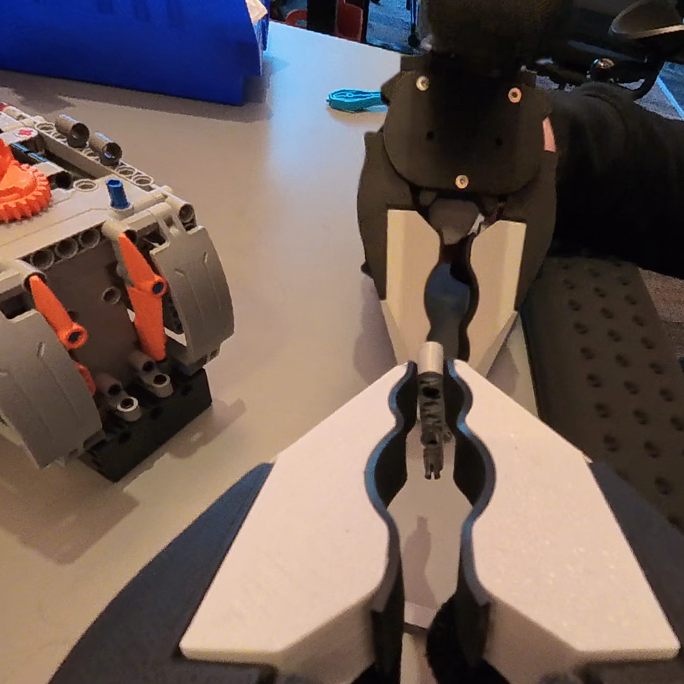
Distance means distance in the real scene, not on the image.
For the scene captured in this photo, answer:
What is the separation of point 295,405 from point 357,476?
174 millimetres

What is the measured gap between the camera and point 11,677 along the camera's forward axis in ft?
0.56

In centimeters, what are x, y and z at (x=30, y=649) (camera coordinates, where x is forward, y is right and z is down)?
(17.8, -10.4, 10.8)

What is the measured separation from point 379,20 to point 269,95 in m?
2.94

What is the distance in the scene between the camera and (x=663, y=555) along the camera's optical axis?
0.06 meters

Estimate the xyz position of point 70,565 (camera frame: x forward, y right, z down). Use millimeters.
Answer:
(200, -100, 87)

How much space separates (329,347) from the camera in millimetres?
293

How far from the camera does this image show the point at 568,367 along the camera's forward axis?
269 millimetres

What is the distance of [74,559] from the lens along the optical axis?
20.1 centimetres

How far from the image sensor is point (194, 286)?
210mm

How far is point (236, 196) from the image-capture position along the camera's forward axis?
0.39 meters

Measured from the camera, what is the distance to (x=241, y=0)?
0.43 meters

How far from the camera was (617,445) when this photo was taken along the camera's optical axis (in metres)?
0.23

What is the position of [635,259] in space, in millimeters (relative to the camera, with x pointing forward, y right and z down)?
(350, 219, -59)
